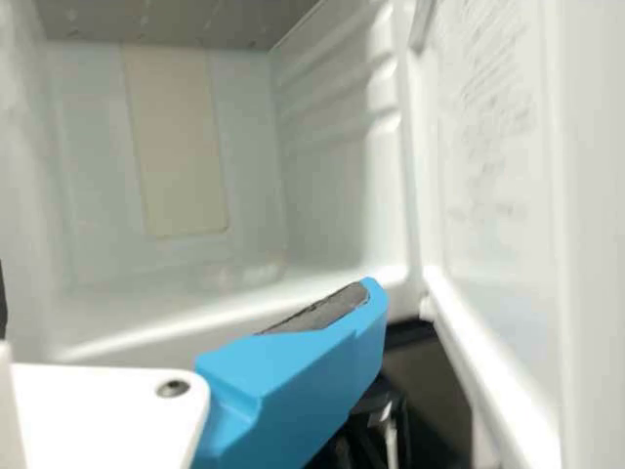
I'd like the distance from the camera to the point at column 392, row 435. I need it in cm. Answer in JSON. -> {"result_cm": 31.4}
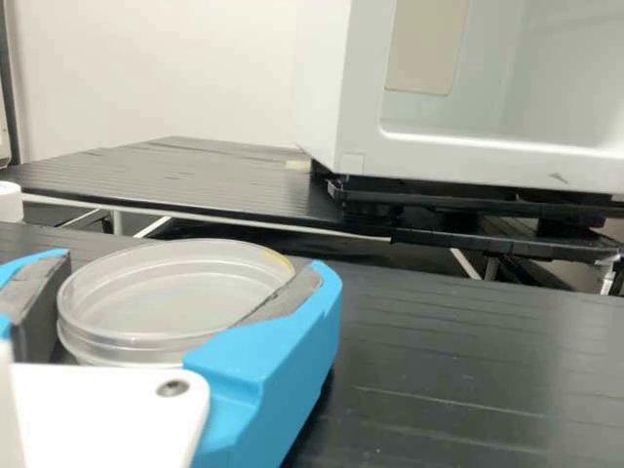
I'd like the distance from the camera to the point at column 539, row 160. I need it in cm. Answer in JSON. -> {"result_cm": 36.6}
